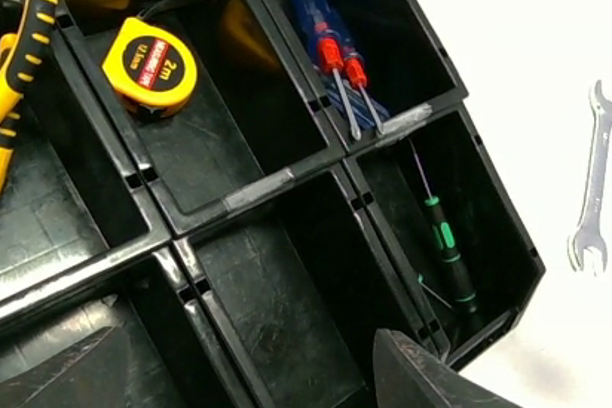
| lateral correction for the yellow tape measure at (x=149, y=66) | left |
| gripper advance needed to reach the yellow tape measure at (x=149, y=66) (centimeters) | 25.3 |
